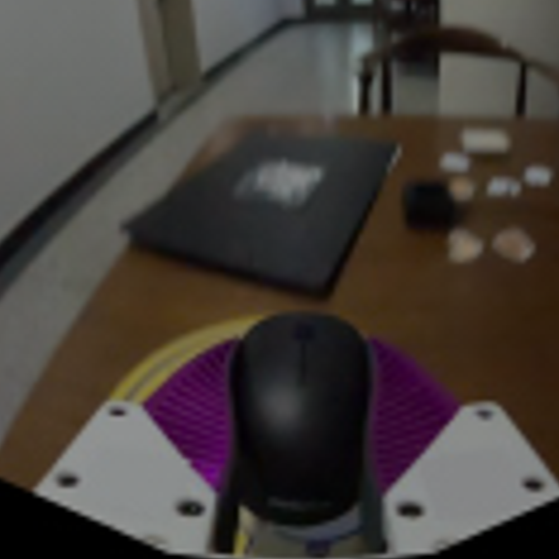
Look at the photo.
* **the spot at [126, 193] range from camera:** 213cm
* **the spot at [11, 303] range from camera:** 151cm
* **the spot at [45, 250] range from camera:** 177cm
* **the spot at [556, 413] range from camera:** 23cm
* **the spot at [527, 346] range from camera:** 27cm
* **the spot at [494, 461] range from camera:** 8cm
